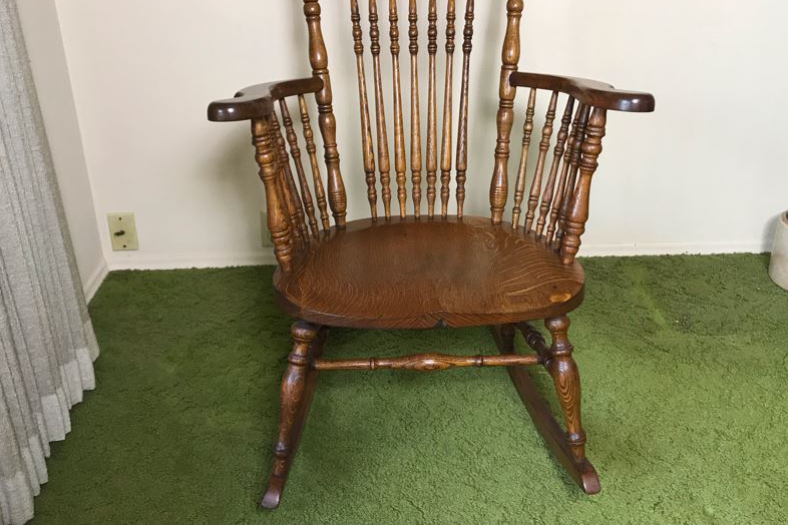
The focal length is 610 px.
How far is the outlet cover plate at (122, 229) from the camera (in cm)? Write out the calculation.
Endpoints: (122, 212), (122, 251)
Real size ≈ 12.1 cm
Size in the image = 251 - 212 = 39 px
Distance from the camera = focal length * real size / size in the image = 610 * 12.1 / 39 = 189.3 cm
